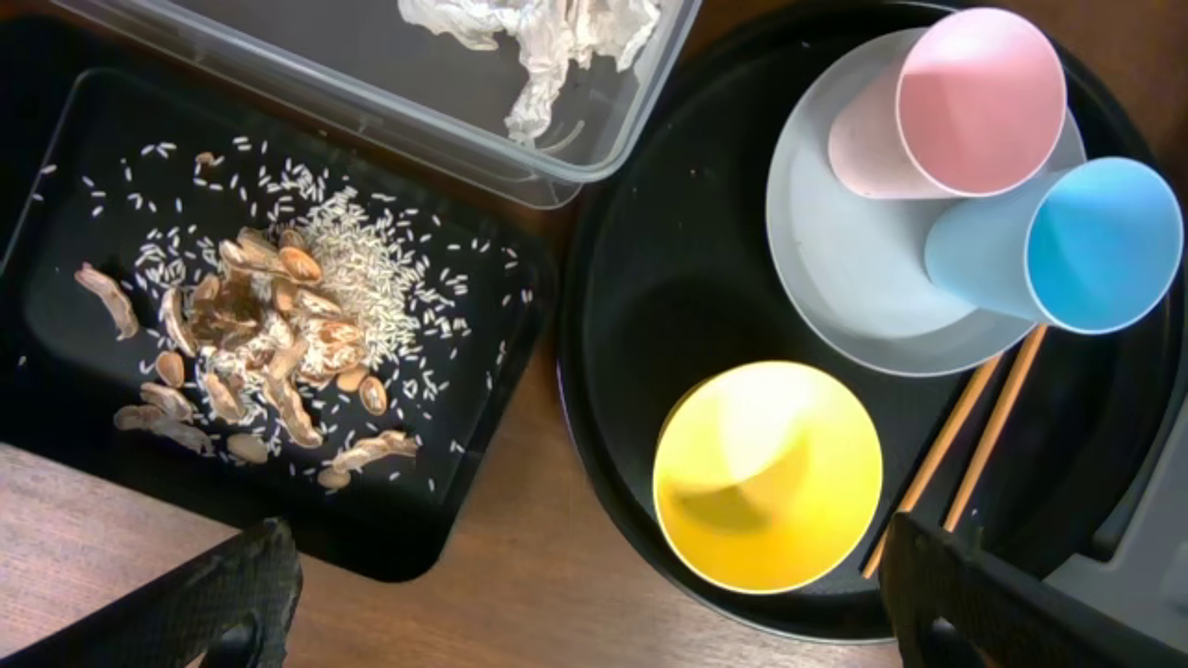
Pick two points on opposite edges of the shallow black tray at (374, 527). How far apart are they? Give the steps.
Actual size ≈ 19.4 cm
Opposite edges: (134, 487), (292, 129)
Apparent size = √((292 - 134)² + (487 - 129)²) = 391 px
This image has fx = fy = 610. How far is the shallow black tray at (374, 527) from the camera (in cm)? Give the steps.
Depth = focal length × actual size / apparent size = 610 × 19.4 / 391 = 30.3 cm
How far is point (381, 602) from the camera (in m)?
0.337
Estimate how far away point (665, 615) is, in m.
0.355
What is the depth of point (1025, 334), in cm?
34.1
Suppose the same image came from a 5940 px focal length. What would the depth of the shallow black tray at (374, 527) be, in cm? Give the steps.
Depth = focal length × actual size / apparent size = 5940 × 19.4 / 391 = 294.7 cm
